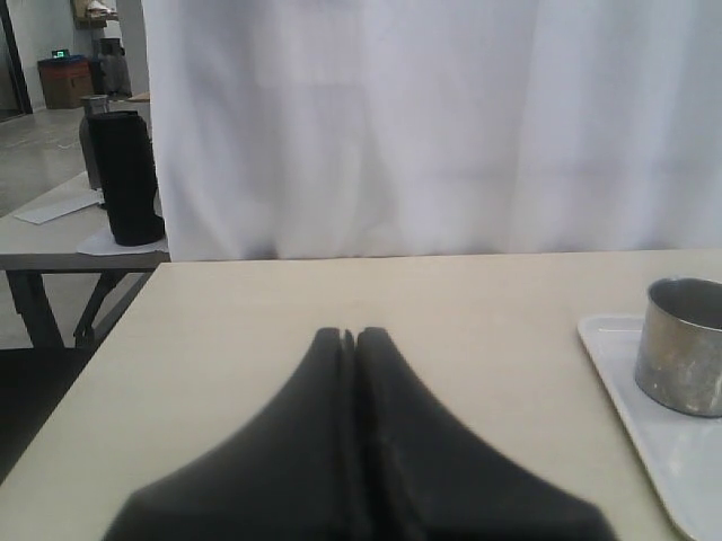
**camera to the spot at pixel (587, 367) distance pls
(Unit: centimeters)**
I'd estimate 47.5 centimetres.

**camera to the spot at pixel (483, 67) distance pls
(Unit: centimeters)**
I'd estimate 59.0 centimetres.

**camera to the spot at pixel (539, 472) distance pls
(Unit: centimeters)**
I'd estimate 37.2 centimetres.

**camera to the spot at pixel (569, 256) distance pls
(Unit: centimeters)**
I'd estimate 67.7 centimetres.

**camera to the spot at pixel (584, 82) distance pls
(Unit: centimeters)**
I'd estimate 60.2 centimetres.

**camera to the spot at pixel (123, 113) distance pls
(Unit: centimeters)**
I'd estimate 73.8 centimetres.

